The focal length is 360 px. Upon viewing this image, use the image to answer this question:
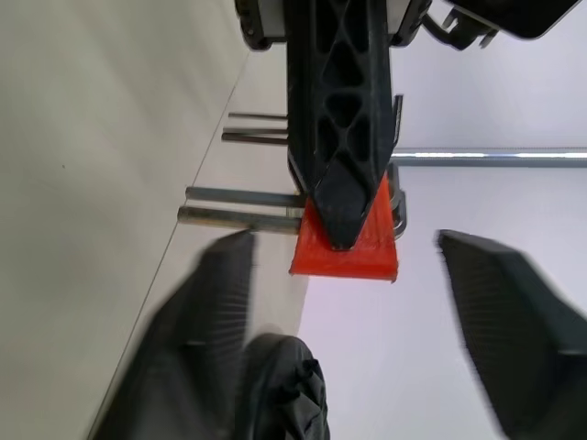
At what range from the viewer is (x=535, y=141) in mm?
791

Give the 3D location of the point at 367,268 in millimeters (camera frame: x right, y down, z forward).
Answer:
(21, 13, 97)

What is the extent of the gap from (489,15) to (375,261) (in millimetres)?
93

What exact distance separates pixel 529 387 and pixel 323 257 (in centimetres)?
5.2

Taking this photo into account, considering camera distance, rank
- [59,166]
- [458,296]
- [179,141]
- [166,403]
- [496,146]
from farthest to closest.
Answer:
[496,146] → [179,141] → [59,166] → [458,296] → [166,403]

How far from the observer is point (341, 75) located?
9.4cm

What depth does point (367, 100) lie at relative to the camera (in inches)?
3.51

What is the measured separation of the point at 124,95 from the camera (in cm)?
19.8

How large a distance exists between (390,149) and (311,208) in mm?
26

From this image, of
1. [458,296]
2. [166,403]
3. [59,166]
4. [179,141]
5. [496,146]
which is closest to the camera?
[166,403]

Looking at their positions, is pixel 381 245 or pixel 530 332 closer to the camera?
pixel 530 332

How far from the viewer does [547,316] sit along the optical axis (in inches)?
2.47

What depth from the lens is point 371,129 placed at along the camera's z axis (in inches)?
3.52

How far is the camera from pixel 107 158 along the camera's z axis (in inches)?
7.41

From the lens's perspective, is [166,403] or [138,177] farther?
[138,177]

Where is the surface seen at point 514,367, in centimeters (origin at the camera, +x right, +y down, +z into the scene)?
(4.1, 2.7, 6.6)

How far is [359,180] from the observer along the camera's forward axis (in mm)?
93

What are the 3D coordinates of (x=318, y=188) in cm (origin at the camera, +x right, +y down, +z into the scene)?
(0.7, -0.8, 9.4)

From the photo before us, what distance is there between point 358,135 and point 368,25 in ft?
0.094

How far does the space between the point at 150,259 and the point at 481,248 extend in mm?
195

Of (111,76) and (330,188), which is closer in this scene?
(330,188)

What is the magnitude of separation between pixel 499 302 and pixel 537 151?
0.884 meters

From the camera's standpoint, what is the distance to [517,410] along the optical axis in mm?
67
